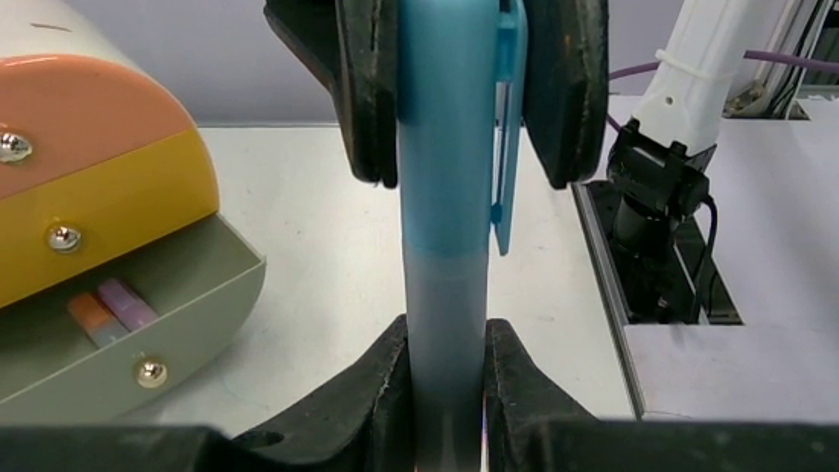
| the blue pen at pixel (462, 44) lateral displacement (cm; positive means right) | 0.4 |
| the blue pen at pixel (462, 44) camera range (cm) | 7.7 |
